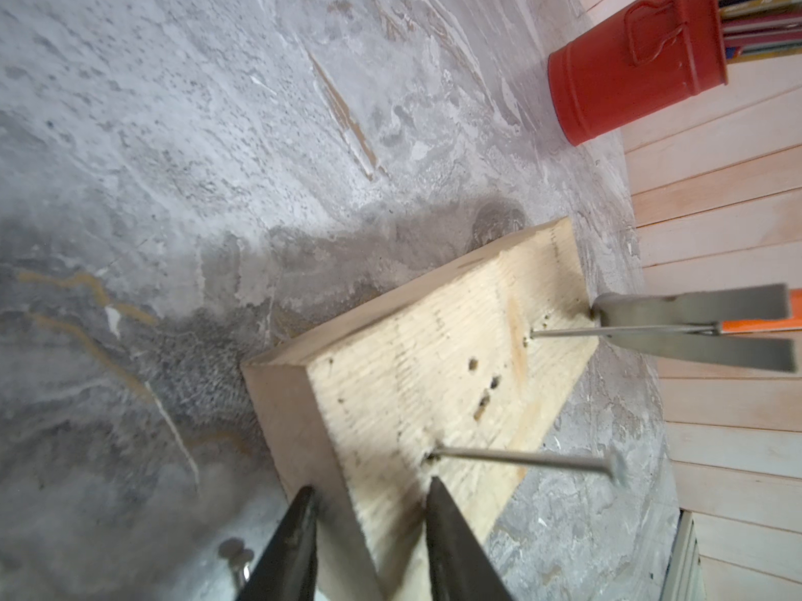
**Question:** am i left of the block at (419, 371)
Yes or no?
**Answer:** Yes.

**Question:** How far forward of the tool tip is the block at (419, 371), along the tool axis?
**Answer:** 18 millimetres.

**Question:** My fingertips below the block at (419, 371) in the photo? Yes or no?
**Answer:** Yes.

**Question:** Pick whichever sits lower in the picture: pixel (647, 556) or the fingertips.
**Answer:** Pixel (647, 556).

